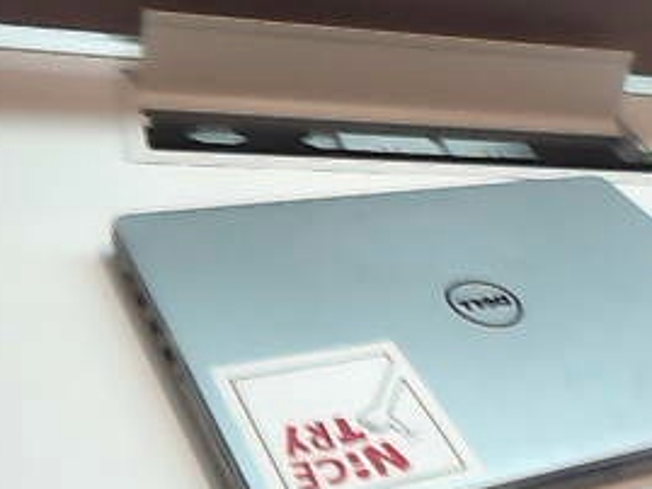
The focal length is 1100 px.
### From where this photo was taken, how far away is point (x=149, y=56)? [centimeters] Tell me briefly.
77.1 cm.

### Which is farther away in this picture, point (x=76, y=47) or point (x=515, y=485)? Tell me briefly.
Farther: point (x=76, y=47)

### In terms of distance from the camera, by what margin does point (x=597, y=173) exceed point (x=42, y=177)? [centimeters] Tell me briefly.
13.3 cm, approximately.

